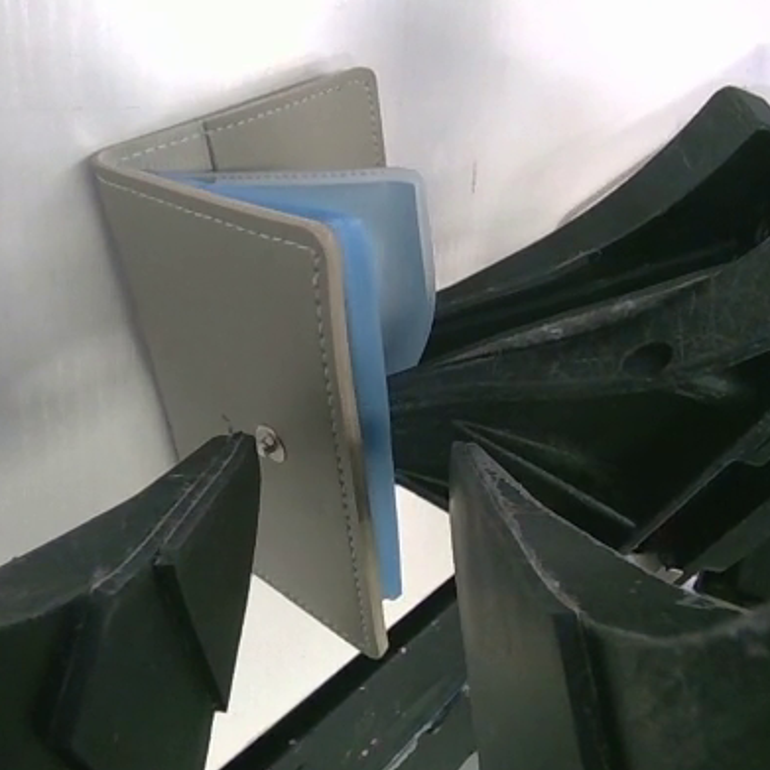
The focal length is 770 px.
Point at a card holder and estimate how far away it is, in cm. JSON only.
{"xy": [270, 239], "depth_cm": 13.1}
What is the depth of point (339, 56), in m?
0.21
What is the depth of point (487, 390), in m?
0.17
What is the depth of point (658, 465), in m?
0.17
